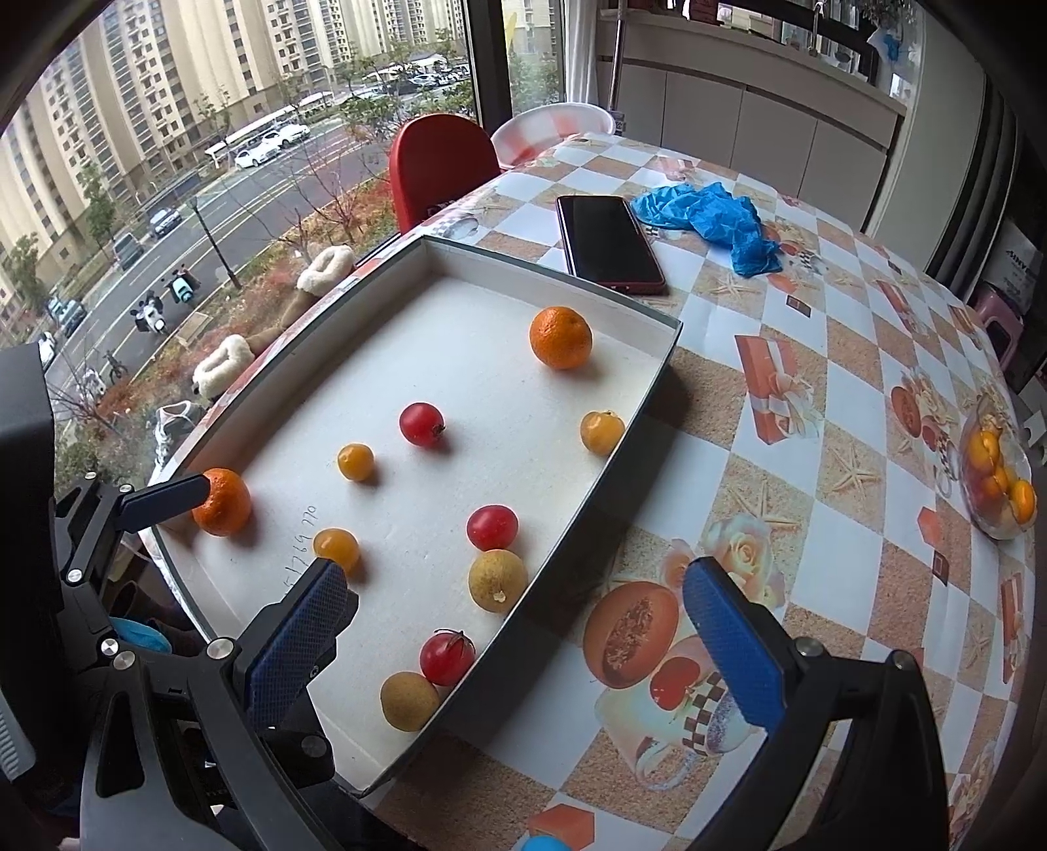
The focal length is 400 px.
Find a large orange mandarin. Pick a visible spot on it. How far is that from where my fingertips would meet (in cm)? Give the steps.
Where the fingertips would meet: at (516, 558), depth ≈ 12.9 cm
Large orange mandarin: at (561, 338), depth ≈ 22.0 cm
Forward = object depth - fingertip depth = 22.0 - 12.9 = 9.1 cm
Right of the fingertips ≈ 2.6 cm
Down from the fingertips ≈ -9.8 cm
Distance = sqrt(forward^2 + right^2 + down^2) = sqrt(9.1^2 + 2.6^2 + (-9.8)^2) = 13.6 cm
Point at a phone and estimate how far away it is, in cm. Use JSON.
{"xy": [605, 246], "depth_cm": 30.6}
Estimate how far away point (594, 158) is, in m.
0.436
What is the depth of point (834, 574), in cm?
16.5
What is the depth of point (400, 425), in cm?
21.1
